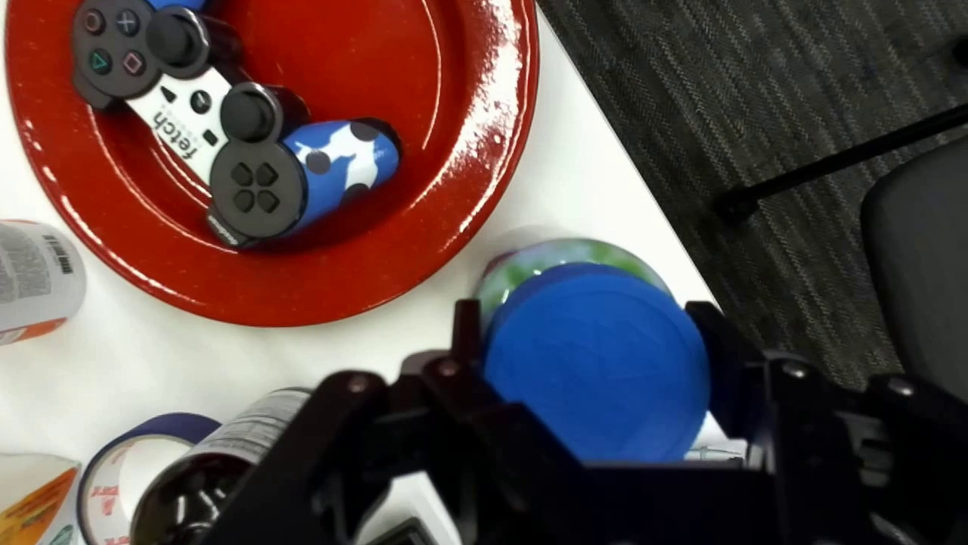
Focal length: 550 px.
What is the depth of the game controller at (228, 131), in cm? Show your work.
Physical span ~ 14.0 cm
Edge pixels: (73, 27), (338, 205)
Span in pixels = sqrt((338 - 73)**2 + (205 - 27)**2) = 319 px
Distance from the camera = focal length * physical span / span in pixels = 550 * 14.0 / 319 = 24.1 cm
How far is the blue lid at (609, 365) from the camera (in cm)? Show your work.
Physical span ~ 5.8 cm
Edge pixels: (516, 290), (696, 435)
Span in pixels = sqrt((696 - 516)**2 + (435 - 290)**2) = 231 px
Distance from the camera = focal length * physical span / span in pixels = 550 * 5.8 / 231 = 13.8 cm
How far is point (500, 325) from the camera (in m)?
0.14
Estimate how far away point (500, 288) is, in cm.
16.4
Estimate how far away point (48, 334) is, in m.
0.30
